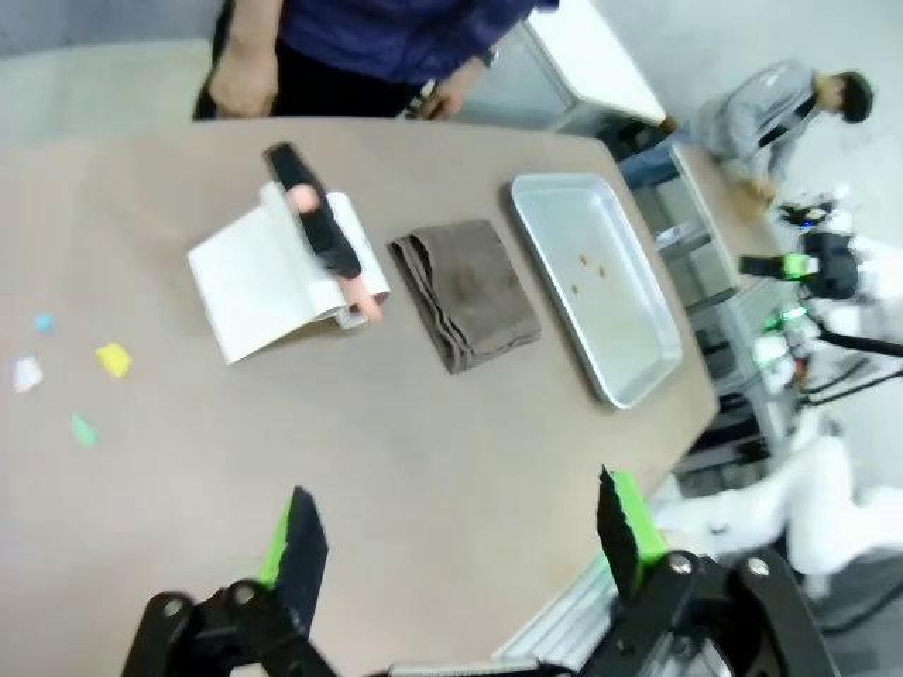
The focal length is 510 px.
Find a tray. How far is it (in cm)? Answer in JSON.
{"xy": [597, 271], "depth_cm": 79.7}
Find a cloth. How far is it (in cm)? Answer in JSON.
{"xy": [477, 316], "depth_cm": 56.7}
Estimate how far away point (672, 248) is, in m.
2.001
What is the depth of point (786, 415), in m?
1.902
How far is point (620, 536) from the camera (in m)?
0.118
